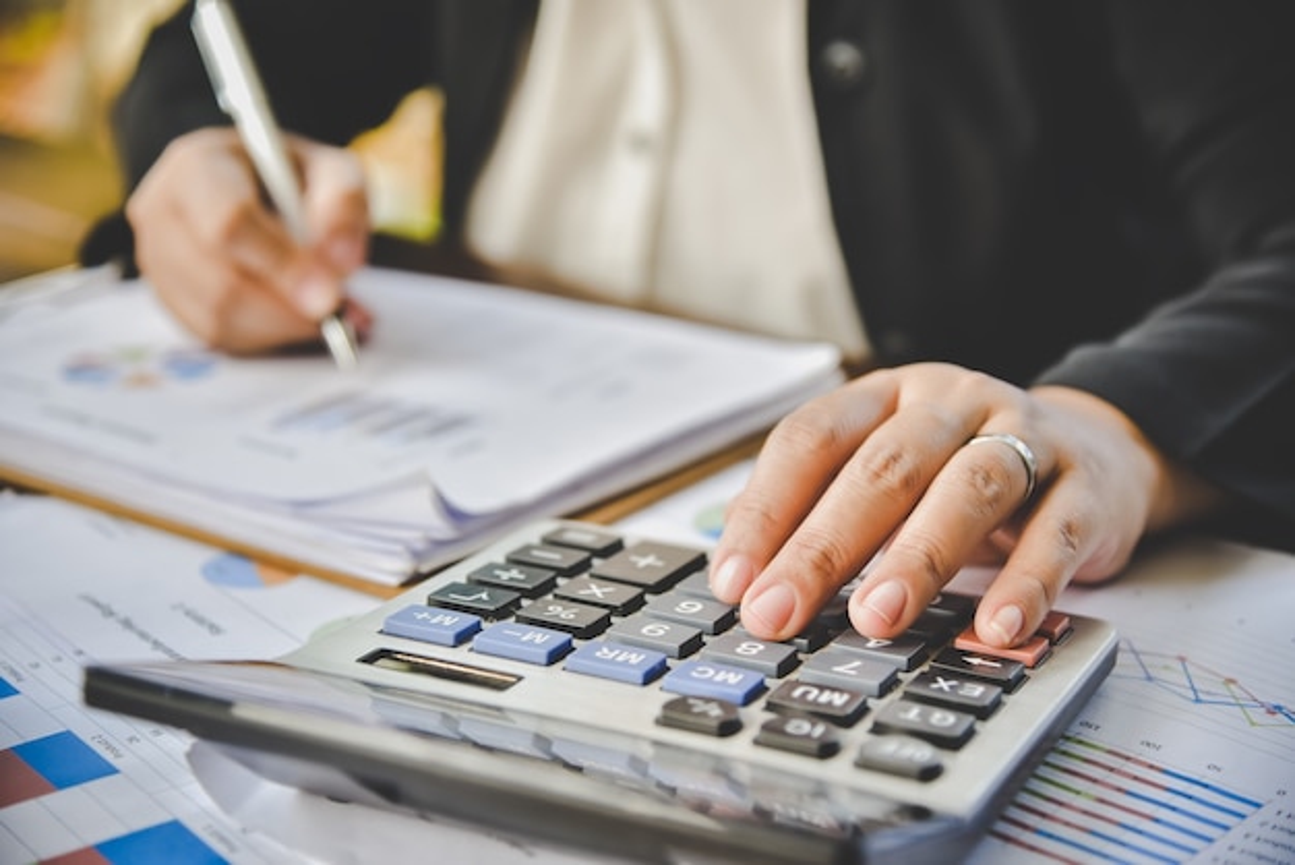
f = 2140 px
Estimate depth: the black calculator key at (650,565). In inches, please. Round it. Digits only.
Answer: 14
